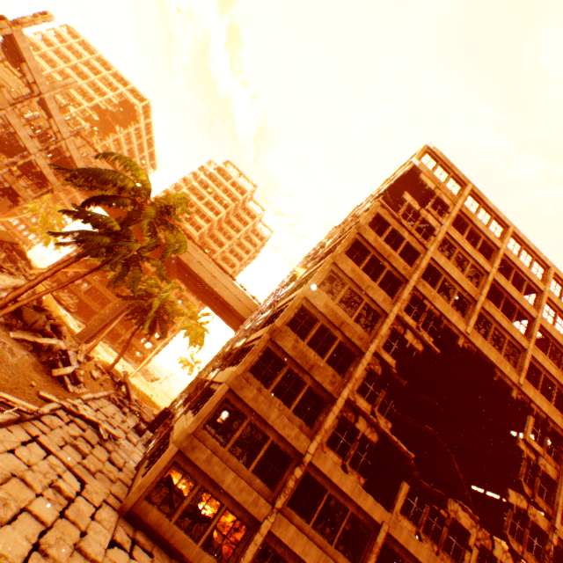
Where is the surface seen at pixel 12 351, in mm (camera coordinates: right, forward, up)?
(-13932, 14594, -3626)

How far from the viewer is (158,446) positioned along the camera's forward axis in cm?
1516

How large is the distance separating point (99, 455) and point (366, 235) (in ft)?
60.2

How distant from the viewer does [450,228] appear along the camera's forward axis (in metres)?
21.1

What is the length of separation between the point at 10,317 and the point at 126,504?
14.4 m

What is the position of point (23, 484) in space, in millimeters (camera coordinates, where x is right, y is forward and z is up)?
(-7187, 7836, -5644)

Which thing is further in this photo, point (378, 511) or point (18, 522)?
point (378, 511)

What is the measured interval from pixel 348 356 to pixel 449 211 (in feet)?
45.9

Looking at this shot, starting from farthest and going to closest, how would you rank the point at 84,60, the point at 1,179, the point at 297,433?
the point at 84,60
the point at 1,179
the point at 297,433

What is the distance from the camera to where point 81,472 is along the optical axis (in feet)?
34.5

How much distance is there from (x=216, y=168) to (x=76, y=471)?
226 feet

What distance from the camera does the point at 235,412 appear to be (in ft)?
86.1

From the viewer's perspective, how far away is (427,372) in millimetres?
24672

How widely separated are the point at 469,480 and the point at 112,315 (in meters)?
46.3

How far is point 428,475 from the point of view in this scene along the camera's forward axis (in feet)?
80.2

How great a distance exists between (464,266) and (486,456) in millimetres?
14968

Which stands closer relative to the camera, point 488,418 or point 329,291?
point 329,291

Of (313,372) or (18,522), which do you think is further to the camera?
(313,372)

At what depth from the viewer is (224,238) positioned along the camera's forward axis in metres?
69.8

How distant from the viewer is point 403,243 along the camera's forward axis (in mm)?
19219

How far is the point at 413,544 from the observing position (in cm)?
1341

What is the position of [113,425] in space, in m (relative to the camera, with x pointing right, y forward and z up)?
(-10.61, 17.73, -9.06)

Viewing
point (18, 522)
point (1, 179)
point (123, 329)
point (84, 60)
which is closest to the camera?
point (18, 522)
